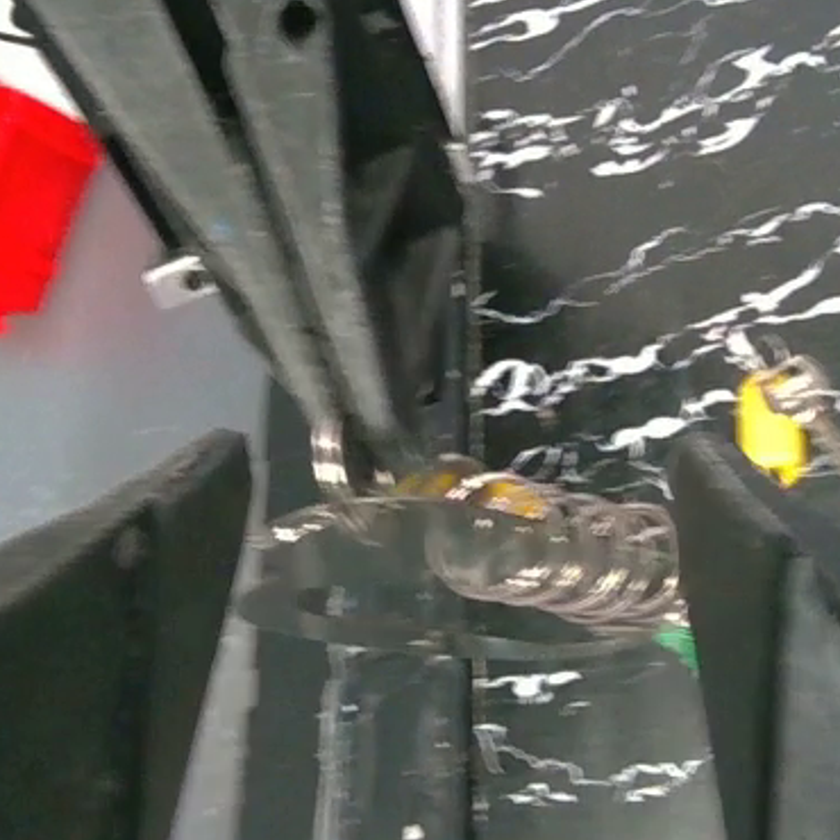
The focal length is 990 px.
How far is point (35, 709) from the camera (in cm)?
8.4
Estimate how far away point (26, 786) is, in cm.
8.3
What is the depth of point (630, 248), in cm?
45.5
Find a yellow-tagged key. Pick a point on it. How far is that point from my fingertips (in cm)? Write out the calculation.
Where the fingertips would meet: at (455, 451), depth ≈ 14.9 cm
Yellow-tagged key: at (770, 437), depth ≈ 38.1 cm
Ahead = object depth - fingertip depth = 38.1 - 14.9 = 23.2 cm
Right of the fingertips ≈ 11.0 cm
Down from the fingertips ≈ 2.2 cm
Total distance = √(ahead² + right² + down²) = √(23.2² + 11.0² + 2.2²) = 25.8 cm
